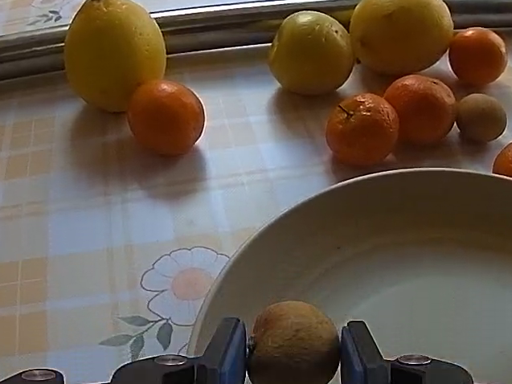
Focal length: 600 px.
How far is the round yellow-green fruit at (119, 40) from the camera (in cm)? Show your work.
Actual span ≈ 5.4 cm
Edge pixels: (70, 86), (149, 14)
Span in the image = √((149 - 70)² + (86 - 14)²) = 107 px
Distance = focal length × actual span / span in the image = 600 × 5.4 / 107 = 30.3 cm
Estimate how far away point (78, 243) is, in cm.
24.6
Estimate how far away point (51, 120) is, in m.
0.308
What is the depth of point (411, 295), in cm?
22.9
